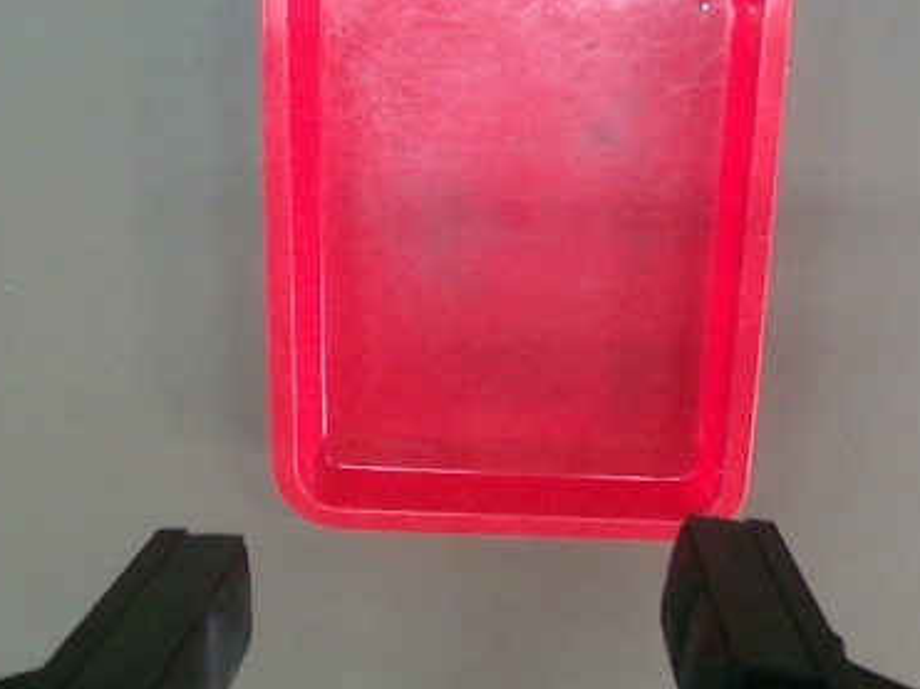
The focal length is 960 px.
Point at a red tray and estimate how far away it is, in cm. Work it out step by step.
Location: (529, 110)
Edge pixels: (268, 217), (769, 234)
Span in pixels = sqrt((769 - 268)^2 + (234 - 217)^2) = 501 px
Physical span: about 26.3 cm
Distance = focal length * physical span / span in pixels = 960 * 26.3 / 501 = 50.4 cm
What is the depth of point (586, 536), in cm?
53.9
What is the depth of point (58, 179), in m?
0.530
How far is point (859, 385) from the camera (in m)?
0.546
